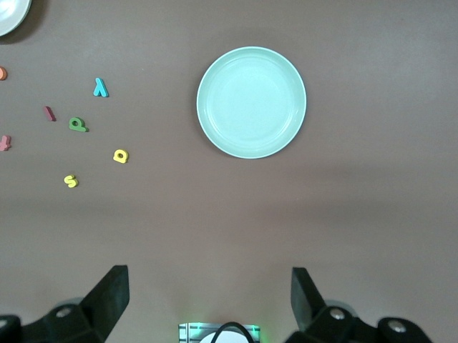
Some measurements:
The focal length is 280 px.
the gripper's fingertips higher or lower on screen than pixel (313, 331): Higher
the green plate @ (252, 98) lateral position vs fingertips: Right by 55mm
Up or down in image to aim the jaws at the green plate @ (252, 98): Up
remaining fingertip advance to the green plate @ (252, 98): 375mm
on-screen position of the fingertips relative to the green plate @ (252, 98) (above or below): Below
